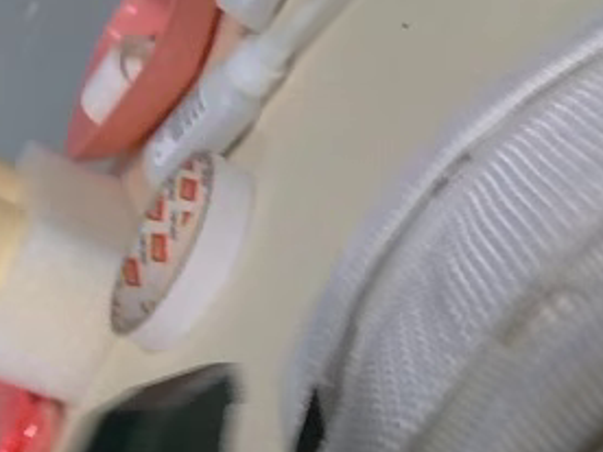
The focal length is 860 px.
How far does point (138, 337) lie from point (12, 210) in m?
0.111

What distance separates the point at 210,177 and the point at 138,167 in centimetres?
11.6

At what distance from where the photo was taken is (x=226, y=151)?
355 mm

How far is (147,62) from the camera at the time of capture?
445mm

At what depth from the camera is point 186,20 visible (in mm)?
450

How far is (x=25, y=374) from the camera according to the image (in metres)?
0.394

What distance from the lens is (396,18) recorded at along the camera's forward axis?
27.4cm

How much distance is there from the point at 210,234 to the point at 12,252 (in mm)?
128

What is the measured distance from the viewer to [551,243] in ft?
0.241

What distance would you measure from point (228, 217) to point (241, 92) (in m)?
0.065

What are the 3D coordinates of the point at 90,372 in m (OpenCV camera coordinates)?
(-0.093, 0.066, 0.388)

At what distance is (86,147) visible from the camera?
46.2 centimetres

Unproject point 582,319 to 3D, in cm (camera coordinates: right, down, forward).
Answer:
(2.4, 0.8, 7.0)

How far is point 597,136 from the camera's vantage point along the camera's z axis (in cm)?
7.9

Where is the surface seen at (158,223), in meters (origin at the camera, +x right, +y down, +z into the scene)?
(-0.053, 0.000, 0.334)

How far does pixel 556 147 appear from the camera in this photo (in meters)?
0.082
